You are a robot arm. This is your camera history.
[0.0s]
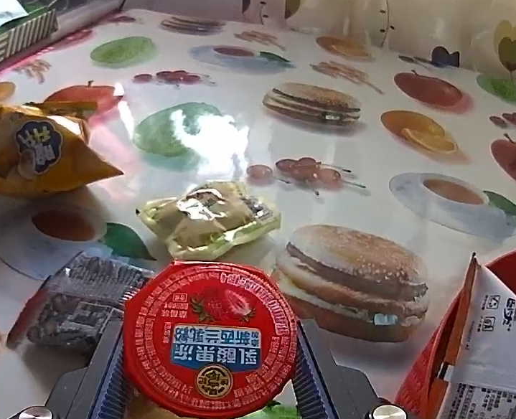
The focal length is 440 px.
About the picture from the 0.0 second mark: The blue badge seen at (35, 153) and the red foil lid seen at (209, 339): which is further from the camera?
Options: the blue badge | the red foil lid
the blue badge
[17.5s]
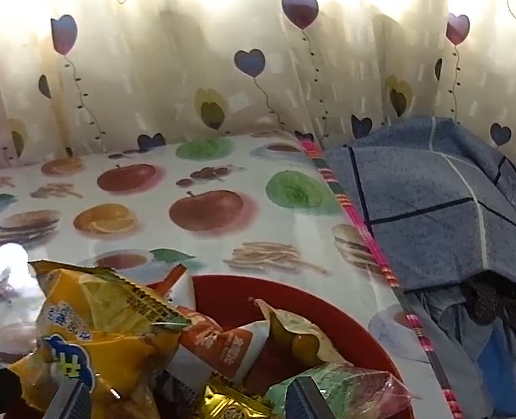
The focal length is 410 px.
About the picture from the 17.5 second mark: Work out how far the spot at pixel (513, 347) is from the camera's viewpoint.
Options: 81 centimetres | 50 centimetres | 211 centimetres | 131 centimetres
50 centimetres
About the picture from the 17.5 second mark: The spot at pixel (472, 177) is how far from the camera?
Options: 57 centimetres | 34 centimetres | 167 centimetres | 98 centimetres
57 centimetres
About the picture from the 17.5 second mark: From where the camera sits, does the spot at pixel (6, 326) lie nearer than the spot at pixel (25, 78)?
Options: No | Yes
Yes
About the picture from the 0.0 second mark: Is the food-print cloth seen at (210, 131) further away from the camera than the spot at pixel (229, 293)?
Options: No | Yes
Yes
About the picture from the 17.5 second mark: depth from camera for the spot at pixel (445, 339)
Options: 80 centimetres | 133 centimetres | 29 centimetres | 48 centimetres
48 centimetres
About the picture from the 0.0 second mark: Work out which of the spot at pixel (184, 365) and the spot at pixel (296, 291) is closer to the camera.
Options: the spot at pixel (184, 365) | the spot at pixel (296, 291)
the spot at pixel (184, 365)
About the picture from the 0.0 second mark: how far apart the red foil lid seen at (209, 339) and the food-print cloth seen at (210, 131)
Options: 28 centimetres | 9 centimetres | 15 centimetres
28 centimetres
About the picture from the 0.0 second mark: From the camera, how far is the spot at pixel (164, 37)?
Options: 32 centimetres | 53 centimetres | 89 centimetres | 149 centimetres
53 centimetres
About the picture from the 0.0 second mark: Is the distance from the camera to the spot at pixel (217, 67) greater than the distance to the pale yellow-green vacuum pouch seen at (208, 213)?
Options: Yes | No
Yes
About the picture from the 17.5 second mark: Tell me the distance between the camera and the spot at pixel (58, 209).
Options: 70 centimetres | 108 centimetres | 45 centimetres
45 centimetres
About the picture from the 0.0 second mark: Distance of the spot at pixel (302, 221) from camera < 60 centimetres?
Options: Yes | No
Yes
